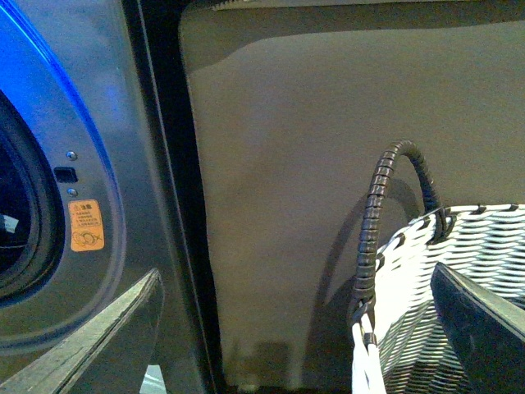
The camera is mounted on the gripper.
offset from gripper axis to the white wicker basket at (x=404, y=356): right: 7.3 inches, down: 13.4 inches
gripper approach offset of the dark handle: 5.5 inches
fingertip-to-washing machine at (x=92, y=217) distance: 11.8 inches
sideways move to the dark handle: right: 3.5 inches
forward end effector travel left to the white wicker basket: 8.0 inches
